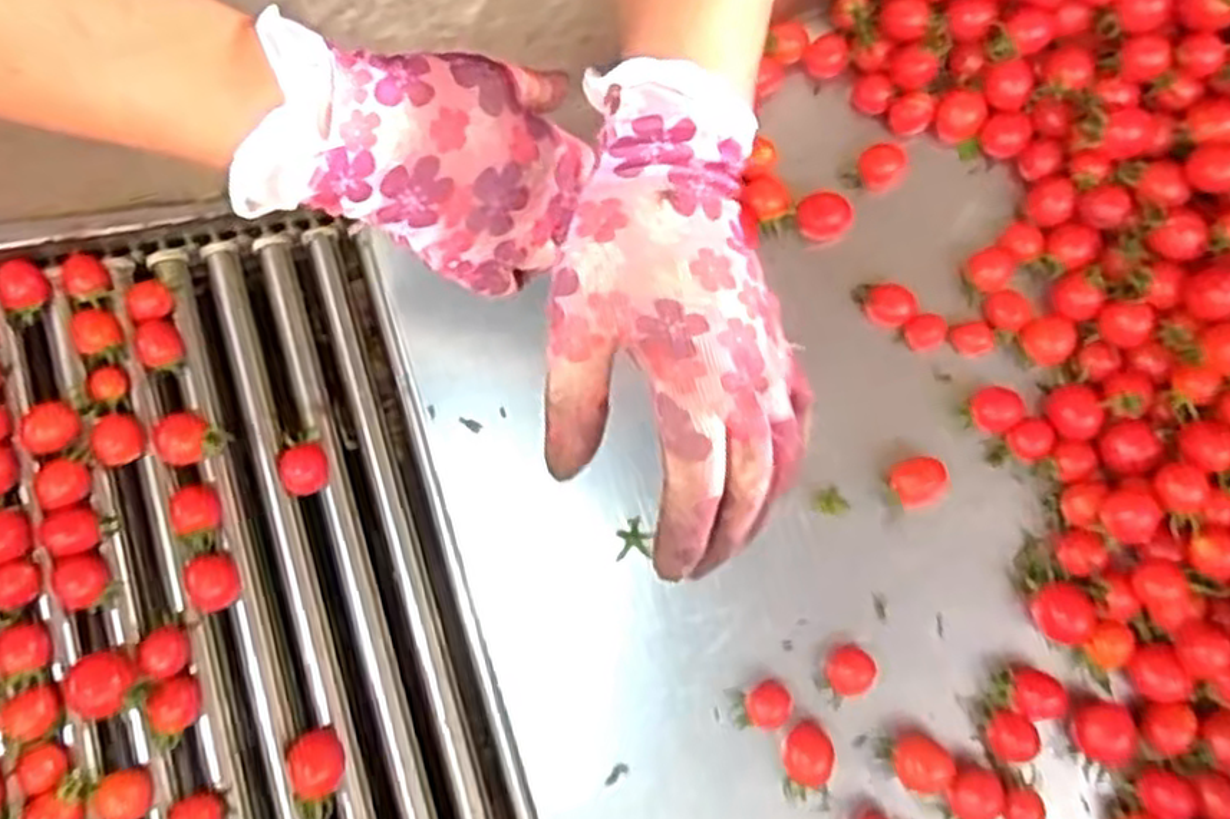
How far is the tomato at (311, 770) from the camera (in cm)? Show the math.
Edges: (315, 727), (315, 804)
Physical size ≈ 4.2 cm
Size in the image = 804 - 727 = 77 px
Focal length ≈ 950 px
Depth = focal length * physical size / size in the image = 950 * 4.2 / 77 = 51.8 cm
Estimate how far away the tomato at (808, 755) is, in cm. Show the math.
Edges: (808, 719), (808, 791)
Physical size ≈ 4.0 cm
Size in the image = 791 - 719 = 72 px
Depth = focal length * physical size / size in the image = 950 * 4.0 / 72 = 52.8 cm
